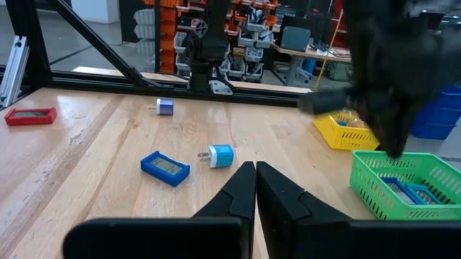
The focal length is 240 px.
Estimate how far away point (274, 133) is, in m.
0.491
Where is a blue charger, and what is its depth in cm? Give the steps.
Location: (220, 155)
Opposite edges: (199, 156), (233, 156)
Size in pixels = 233 - 199 = 34 px
True size ~ 5.4 cm
Depth = focal length * true size / size in pixels = 240 * 5.4 / 34 = 38.1 cm
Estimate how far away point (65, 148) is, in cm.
35.0
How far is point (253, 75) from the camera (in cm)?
217.9
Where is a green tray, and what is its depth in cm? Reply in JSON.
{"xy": [420, 168], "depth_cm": 37.7}
